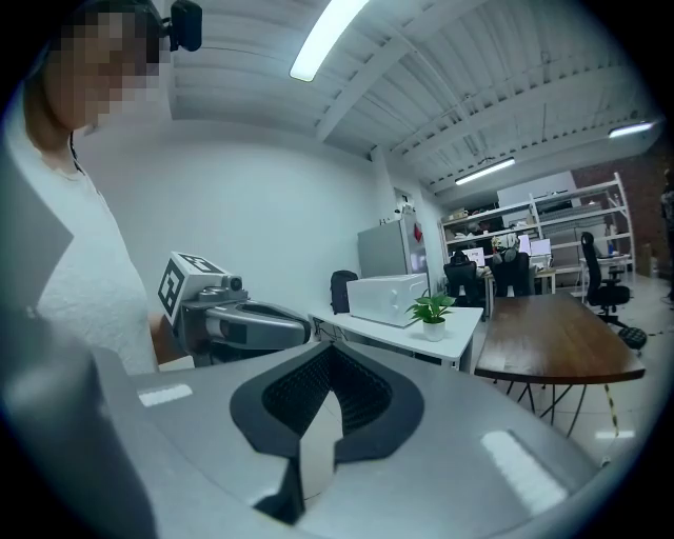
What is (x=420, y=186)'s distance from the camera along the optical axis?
3.033m

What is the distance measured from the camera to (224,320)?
123 millimetres

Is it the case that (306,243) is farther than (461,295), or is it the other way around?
(461,295)

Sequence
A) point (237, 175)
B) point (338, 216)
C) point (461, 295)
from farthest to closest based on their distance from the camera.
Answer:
point (461, 295), point (338, 216), point (237, 175)

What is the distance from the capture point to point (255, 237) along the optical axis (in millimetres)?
1258

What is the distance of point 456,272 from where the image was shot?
6.961 ft

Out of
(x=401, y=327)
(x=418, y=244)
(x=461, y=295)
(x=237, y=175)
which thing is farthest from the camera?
(x=461, y=295)

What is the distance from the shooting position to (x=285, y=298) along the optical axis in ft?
4.394

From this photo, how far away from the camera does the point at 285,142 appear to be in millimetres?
1495

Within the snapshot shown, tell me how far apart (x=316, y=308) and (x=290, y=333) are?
4.590 ft

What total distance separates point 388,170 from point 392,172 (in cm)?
9.5

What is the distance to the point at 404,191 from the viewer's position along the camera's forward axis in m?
2.199

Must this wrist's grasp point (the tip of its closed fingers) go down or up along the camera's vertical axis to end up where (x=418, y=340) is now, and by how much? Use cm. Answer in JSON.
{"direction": "down", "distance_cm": 27.1}

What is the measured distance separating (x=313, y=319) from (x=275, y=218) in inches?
38.66

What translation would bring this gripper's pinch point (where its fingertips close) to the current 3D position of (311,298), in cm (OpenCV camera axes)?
(-21.3, 25.1, 135.8)

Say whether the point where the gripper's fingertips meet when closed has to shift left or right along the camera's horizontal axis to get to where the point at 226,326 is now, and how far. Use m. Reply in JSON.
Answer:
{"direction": "left", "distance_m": 0.090}

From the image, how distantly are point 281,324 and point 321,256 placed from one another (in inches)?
57.24

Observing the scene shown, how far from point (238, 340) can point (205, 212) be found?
1.421 meters

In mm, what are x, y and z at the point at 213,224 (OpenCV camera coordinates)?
(-971, -330, 1081)

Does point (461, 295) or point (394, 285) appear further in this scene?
point (461, 295)

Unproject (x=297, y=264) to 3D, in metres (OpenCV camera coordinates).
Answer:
(-0.339, -0.011, 1.433)

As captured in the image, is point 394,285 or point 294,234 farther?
point 294,234

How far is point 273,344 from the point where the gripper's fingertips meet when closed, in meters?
0.054

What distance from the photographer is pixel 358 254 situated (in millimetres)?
1830

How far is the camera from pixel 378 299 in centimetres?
90.0

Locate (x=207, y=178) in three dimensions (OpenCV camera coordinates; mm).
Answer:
(-1091, -755, 1063)

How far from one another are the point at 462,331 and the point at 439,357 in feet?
0.749
